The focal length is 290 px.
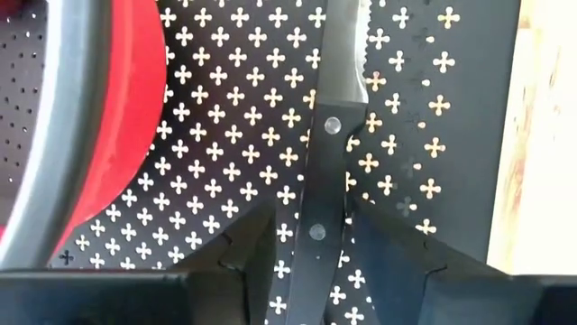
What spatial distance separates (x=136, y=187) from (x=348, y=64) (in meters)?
0.105

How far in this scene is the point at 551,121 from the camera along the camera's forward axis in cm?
22.2

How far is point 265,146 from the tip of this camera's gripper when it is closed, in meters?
0.035

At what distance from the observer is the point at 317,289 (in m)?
0.110

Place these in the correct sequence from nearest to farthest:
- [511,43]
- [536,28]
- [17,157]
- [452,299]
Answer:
[452,299] < [511,43] < [17,157] < [536,28]

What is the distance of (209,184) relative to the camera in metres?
0.125

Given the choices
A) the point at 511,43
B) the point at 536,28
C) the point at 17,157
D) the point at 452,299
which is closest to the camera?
the point at 452,299

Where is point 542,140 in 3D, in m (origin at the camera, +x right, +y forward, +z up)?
(0.195, 0.224, 0.019)

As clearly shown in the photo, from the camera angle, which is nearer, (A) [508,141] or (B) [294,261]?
(B) [294,261]

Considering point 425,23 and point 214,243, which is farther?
point 425,23

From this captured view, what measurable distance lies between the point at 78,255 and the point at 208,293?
13.4 cm

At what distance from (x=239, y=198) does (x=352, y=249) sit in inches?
2.01

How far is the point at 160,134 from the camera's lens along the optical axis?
0.416 feet

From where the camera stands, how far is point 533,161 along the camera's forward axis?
0.741 feet

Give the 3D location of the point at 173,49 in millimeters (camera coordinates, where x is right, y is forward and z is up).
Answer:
(-50, 124, 49)

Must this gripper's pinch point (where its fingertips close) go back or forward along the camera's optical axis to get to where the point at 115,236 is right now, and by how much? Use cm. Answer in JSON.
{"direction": "forward", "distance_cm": 2.4}

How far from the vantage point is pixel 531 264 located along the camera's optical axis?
0.231 meters

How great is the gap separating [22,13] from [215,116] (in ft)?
0.352

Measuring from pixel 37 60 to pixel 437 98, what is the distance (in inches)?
6.96

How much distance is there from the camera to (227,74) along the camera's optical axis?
0.395ft

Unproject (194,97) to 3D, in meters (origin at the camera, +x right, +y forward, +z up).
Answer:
(-0.041, 0.123, 0.028)

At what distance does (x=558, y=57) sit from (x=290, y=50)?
229 millimetres

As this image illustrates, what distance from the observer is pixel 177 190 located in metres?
0.127

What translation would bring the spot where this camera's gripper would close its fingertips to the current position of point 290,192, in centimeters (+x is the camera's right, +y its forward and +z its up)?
(-1.0, 0.9, 0.8)

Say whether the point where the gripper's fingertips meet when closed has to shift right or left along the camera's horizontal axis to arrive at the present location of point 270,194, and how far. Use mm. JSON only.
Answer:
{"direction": "left", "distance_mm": 18}

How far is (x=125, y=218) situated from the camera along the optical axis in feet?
0.433
